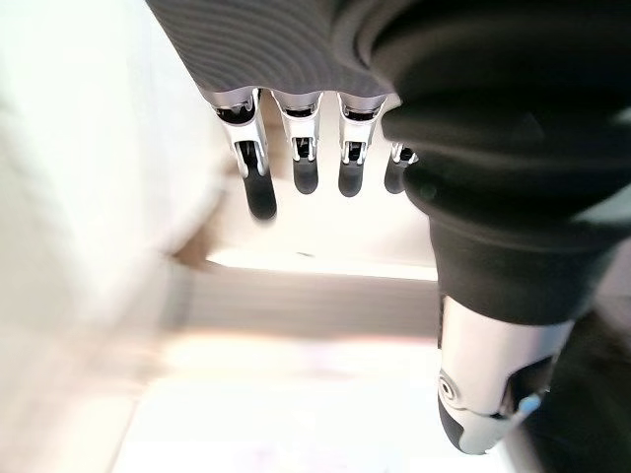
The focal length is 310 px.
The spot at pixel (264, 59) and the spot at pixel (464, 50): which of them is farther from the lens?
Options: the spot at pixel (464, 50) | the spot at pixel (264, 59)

the spot at pixel (264, 59)

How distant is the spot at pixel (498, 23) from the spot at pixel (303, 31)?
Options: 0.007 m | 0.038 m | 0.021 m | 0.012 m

0.038 m

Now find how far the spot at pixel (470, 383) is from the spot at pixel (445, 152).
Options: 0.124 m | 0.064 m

0.064 m

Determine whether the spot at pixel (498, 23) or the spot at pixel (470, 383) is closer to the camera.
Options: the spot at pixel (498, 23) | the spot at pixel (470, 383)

the spot at pixel (498, 23)

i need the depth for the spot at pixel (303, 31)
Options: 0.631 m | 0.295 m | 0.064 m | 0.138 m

0.064 m

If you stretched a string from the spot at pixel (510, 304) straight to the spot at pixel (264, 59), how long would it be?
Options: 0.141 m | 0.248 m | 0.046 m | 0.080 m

0.080 m

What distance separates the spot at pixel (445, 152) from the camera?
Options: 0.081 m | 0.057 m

0.057 m

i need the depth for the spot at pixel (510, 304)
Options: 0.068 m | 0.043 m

0.068 m

